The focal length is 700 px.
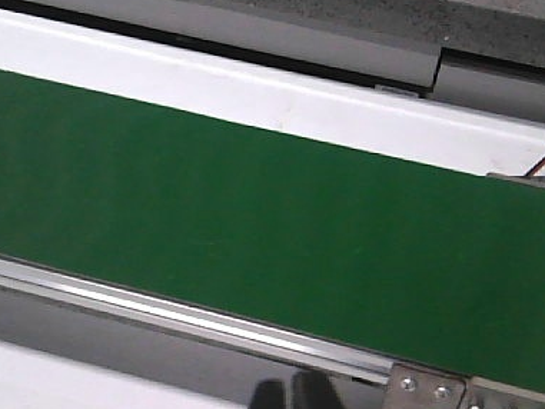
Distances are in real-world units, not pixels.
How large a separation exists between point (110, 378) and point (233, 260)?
96 millimetres

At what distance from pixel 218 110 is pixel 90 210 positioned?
212 millimetres

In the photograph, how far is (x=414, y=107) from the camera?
584 mm

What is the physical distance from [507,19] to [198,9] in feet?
0.812

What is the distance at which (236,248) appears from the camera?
358 mm

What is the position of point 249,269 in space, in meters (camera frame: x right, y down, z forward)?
(-0.011, 0.032, 0.348)

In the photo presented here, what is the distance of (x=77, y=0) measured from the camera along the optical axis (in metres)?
0.624

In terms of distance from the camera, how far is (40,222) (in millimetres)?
361

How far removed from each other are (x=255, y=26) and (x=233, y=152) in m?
0.219

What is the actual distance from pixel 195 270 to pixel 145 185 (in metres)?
0.069

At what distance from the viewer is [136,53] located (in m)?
0.613

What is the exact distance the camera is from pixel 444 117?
577 millimetres

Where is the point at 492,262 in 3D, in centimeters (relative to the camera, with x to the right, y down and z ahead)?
(11.4, 3.0, 36.2)

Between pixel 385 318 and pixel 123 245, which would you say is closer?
pixel 385 318

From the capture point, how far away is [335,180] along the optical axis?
1.314ft

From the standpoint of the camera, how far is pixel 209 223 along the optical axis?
14.53 inches

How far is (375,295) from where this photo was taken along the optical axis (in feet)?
1.117

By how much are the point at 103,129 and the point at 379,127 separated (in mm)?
232

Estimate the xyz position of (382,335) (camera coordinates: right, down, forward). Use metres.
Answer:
(0.051, 0.061, 0.323)

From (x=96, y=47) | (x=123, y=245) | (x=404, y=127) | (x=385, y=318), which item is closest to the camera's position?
(x=385, y=318)

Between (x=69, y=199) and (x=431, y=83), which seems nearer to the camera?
(x=69, y=199)

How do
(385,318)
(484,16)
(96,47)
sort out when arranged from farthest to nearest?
(96,47) > (484,16) > (385,318)
